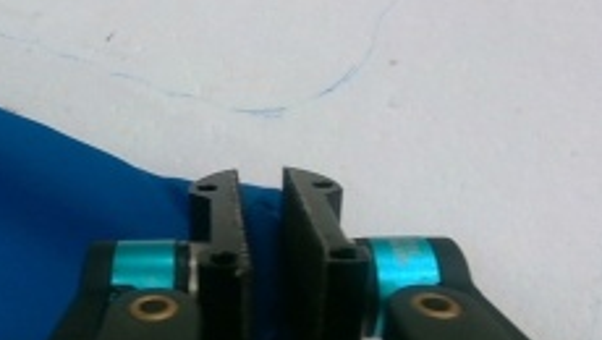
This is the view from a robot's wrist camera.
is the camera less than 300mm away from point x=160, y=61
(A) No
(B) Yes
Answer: (B) Yes
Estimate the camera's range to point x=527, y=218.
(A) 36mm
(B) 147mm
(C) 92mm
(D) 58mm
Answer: (B) 147mm
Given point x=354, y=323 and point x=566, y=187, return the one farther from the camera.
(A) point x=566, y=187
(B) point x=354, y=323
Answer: (A) point x=566, y=187
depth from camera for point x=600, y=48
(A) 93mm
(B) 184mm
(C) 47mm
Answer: (B) 184mm
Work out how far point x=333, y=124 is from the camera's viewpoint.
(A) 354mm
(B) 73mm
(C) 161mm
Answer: (C) 161mm
